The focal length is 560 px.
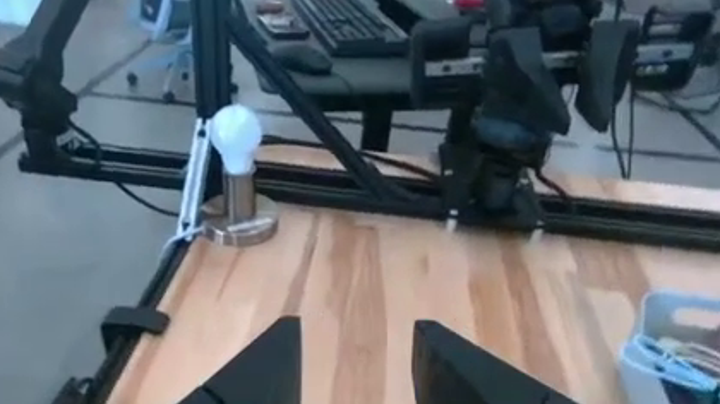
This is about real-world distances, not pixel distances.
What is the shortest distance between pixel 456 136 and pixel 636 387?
360mm

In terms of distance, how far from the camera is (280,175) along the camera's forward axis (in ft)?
2.593

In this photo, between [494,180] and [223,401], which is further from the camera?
[494,180]

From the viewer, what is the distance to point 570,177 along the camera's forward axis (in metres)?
0.814

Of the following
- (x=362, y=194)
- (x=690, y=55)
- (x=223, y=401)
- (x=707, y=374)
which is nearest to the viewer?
(x=223, y=401)

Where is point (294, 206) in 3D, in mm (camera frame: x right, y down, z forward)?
(-90, 7, 746)

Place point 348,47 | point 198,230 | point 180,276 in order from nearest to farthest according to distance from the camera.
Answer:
1. point 180,276
2. point 198,230
3. point 348,47

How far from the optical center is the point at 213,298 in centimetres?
57.5

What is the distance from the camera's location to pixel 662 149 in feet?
9.675

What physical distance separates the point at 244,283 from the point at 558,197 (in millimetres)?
427

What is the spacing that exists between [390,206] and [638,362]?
34.9 cm

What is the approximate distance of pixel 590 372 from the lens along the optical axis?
20.58 inches

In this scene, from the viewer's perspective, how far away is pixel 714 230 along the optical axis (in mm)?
731

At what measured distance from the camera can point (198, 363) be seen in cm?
49.7

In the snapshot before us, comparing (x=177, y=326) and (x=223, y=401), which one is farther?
(x=177, y=326)

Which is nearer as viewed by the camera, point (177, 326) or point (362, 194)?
point (177, 326)

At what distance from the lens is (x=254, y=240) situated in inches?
26.10

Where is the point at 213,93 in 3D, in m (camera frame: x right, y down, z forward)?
(-0.170, -0.125, 0.639)

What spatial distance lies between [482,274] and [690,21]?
0.338m

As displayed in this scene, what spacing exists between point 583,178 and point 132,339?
2.063 ft

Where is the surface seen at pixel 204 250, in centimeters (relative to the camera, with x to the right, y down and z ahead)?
(-18.6, 5.9, 65.0)

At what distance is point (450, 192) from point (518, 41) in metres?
0.374

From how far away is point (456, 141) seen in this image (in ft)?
2.404
